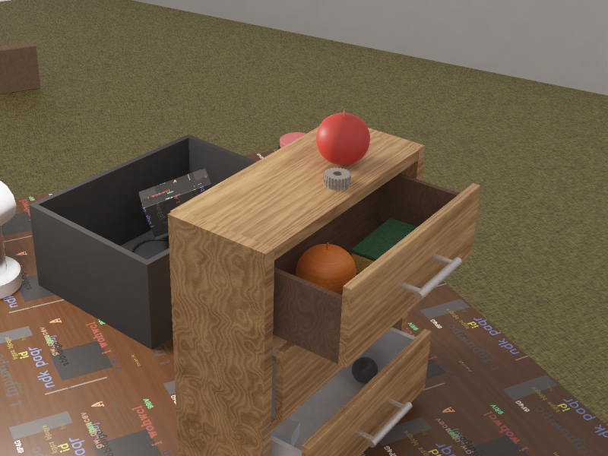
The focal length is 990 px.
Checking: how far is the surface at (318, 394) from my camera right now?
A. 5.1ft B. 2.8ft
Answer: A.
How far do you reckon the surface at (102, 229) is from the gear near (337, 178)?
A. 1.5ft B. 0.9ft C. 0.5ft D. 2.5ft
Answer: D.
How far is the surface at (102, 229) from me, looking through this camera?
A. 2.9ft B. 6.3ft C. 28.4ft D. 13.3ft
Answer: B.
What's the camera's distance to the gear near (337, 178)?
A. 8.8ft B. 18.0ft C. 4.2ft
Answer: C.
